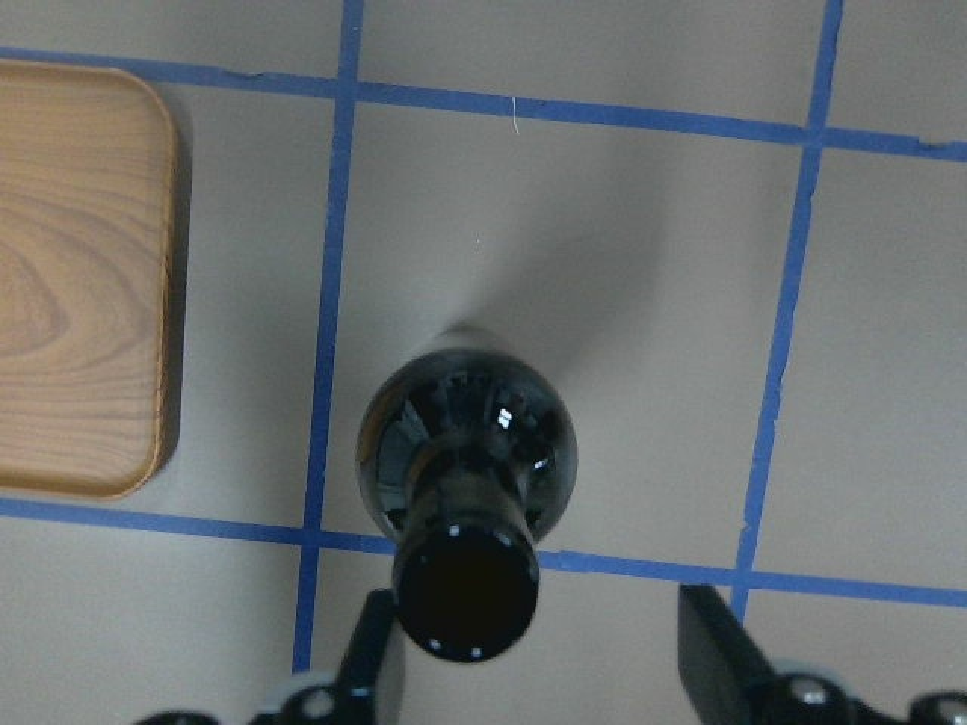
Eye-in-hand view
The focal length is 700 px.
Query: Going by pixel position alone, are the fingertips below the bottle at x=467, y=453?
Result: yes
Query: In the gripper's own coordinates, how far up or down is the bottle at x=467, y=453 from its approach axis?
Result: 3.1 cm up
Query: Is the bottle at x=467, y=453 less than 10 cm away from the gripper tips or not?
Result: yes
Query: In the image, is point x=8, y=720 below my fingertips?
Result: yes
